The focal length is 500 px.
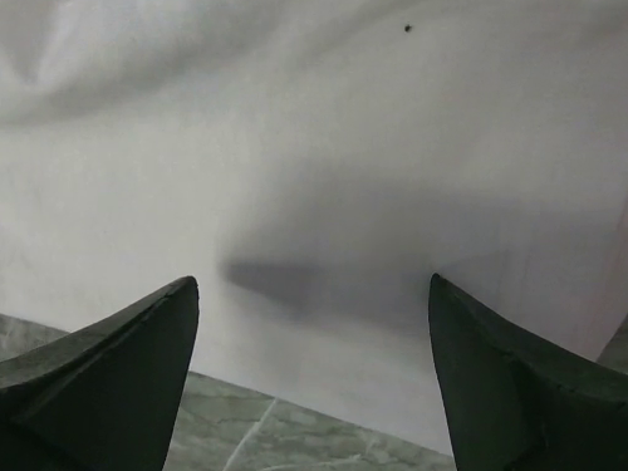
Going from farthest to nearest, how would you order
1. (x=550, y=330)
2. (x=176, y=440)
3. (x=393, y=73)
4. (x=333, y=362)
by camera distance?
(x=176, y=440) → (x=333, y=362) → (x=550, y=330) → (x=393, y=73)

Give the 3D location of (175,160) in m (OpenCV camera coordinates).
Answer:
(-0.042, -0.023, 0.151)

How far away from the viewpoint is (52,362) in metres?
0.085

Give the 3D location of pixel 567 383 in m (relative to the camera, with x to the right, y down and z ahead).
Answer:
(0.037, 0.022, 0.070)

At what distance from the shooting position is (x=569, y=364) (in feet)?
0.266

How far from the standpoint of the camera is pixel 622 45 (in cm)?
11.0

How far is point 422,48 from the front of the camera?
0.397 feet

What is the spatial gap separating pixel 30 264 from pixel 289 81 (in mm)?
121

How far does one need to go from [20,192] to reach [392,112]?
0.424 feet

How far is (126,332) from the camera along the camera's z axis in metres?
0.101

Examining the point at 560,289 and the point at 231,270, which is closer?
the point at 560,289

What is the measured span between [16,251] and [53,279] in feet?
0.053

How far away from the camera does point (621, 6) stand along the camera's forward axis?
0.352 ft

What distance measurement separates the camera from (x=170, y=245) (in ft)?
0.542

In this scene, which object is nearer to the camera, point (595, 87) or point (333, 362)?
point (595, 87)

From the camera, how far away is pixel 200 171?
151 mm

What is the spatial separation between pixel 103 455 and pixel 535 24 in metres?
0.129

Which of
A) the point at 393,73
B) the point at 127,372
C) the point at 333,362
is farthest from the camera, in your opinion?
the point at 333,362

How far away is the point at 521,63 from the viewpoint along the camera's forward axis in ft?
0.384

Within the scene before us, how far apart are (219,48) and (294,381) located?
0.114 meters

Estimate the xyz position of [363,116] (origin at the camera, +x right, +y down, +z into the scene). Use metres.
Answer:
(0.013, -0.032, 0.132)

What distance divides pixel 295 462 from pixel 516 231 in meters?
0.127

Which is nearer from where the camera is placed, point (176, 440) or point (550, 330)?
point (550, 330)
